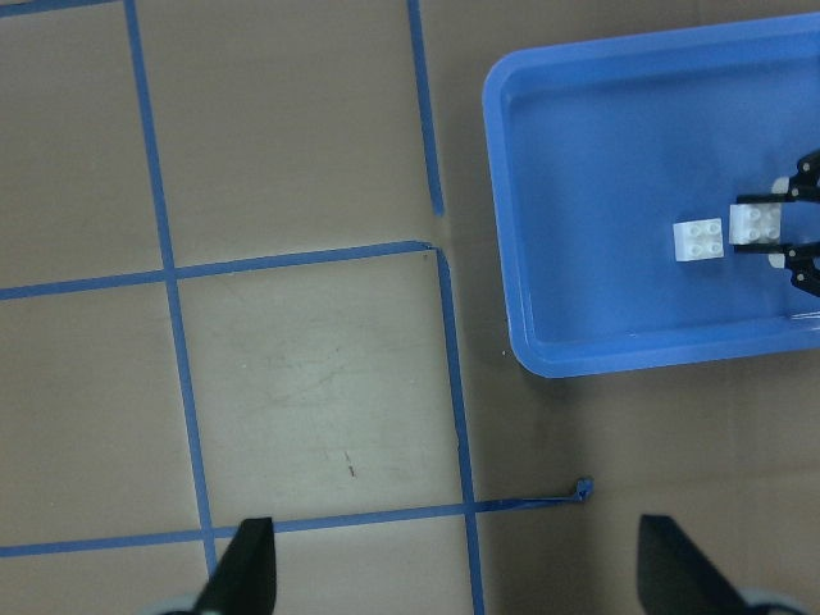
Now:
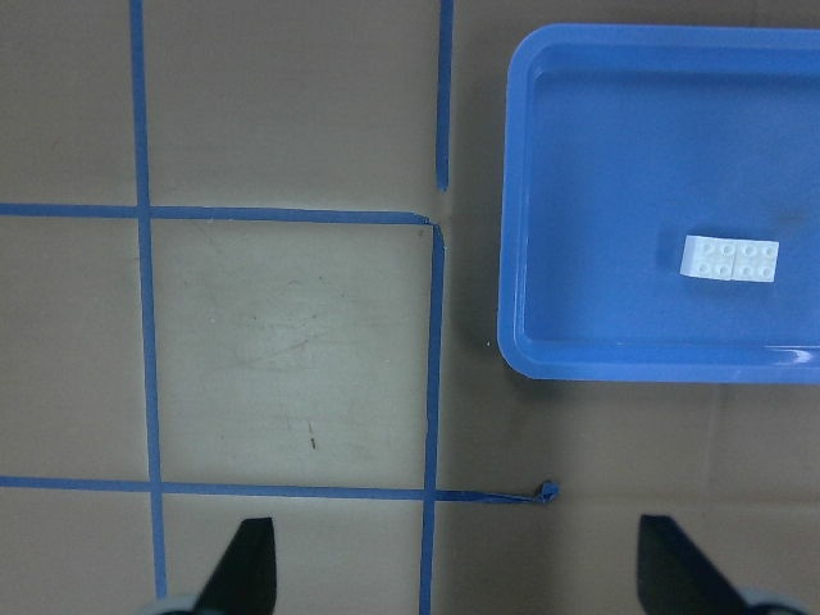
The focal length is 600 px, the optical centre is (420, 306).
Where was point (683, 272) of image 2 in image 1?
[678, 258]
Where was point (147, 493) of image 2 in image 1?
[200, 541]
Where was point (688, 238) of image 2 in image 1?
[675, 226]
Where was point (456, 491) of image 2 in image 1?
[495, 500]
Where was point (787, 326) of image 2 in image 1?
[785, 295]
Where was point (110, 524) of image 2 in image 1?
[169, 577]
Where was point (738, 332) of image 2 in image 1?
[740, 308]
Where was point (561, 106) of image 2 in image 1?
[537, 124]
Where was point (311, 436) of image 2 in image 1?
[349, 464]
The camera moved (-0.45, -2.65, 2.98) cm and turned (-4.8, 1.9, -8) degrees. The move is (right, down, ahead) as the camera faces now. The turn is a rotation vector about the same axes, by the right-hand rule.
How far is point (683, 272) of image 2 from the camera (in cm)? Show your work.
Match in image 1: (678, 258)
Lens distortion: small
Corrected for the turn = (678, 258) rotated by (4.8, -1.9, 8) degrees = (664, 243)
Shift in y = 243 - 272 = -29 px
Pixels from centre = 243 - 306 = -63 px
Depth = (focal length × move down - pixels from centre × move ahead) / shift = (600 × (-2.65) - (-63) × 2.98) / (-29) = (-1590 - (-187.74)) / (-29) = -1402.26 / (-29) = 48.4 cm
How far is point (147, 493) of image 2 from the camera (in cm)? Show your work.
Match in image 1: (200, 541)
Lens distortion: small
Corrected for the turn = (200, 541) rotated by (4.8, -1.9, 8) degrees = (157, 454)
Shift in y = 454 - 493 = -39 px
Pixels from centre = 454 - 306 = 148 px
Depth = (focal length × move down - pixels from centre × move ahead) / shift = (600 × (-2.65) - 148 × 2.98) / (-39) = (-1590 - 441.04) / (-39) = -2031.04 / (-39) = 52.1 cm
